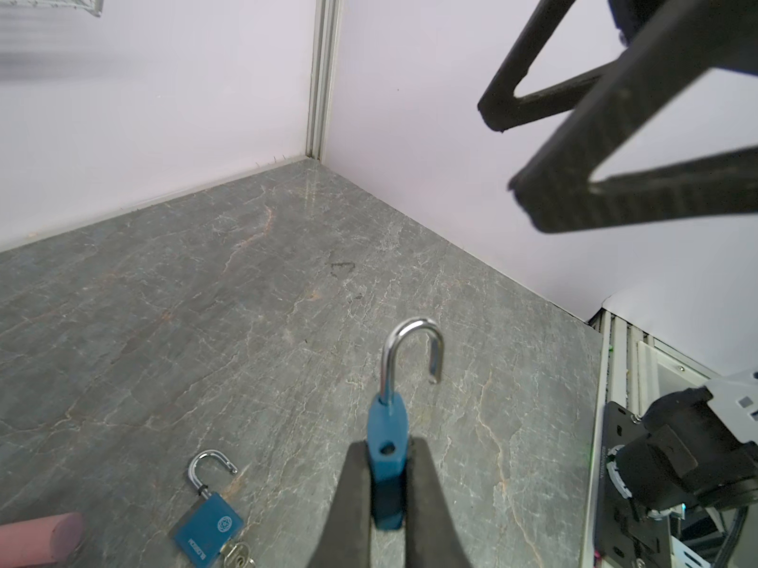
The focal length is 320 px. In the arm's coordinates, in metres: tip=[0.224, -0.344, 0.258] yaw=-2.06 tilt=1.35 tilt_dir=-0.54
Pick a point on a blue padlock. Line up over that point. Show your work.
Blue padlock: at (389, 424)
Where the gripper would land: (378, 464)
Gap right in the image: about 0.000 m
Gap up in the image: about 0.004 m
Image right, in the arm's axes = (cos(yaw), sin(yaw)) = (cos(-2.06), sin(-2.06)) = (-0.470, -0.883)
Image up, in the arm's axes = (-sin(yaw), cos(yaw)) = (0.883, -0.470)
Move = gap right * image right + gap up * image up = 0.000 * (-0.470, -0.883) + 0.004 * (0.883, -0.470) = (0.004, -0.002) m
New position = tip + move = (0.224, -0.344) + (0.004, -0.002) = (0.228, -0.346) m
Distance to move = sqrt(0.004^2 + (-0.002)^2) = 0.004 m
Lined up before moving (within 0.02 m)? 0.004 < 0.02, so yes
